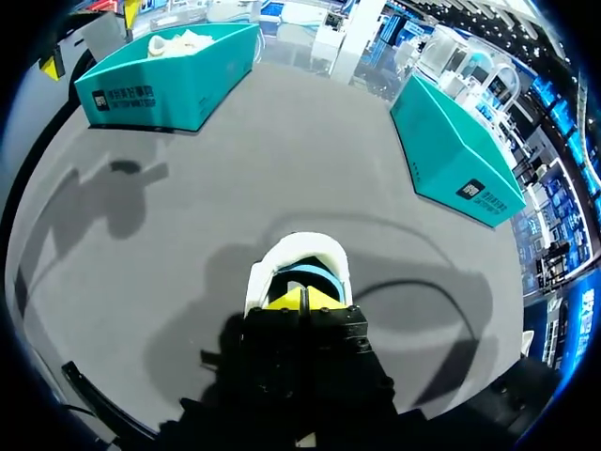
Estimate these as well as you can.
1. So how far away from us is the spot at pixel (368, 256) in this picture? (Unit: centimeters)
Close to 25.3 centimeters.
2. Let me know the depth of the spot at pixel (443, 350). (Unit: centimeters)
Approximately 20.6 centimeters.
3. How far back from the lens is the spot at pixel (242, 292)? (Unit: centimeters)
The camera is 19.7 centimeters from the spot at pixel (242, 292).
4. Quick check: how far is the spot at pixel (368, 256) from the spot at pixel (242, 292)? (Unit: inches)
Around 6.5 inches, point to point.
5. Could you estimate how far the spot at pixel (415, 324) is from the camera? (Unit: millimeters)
It's about 221 millimeters away.
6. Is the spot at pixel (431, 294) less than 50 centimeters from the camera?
Yes.
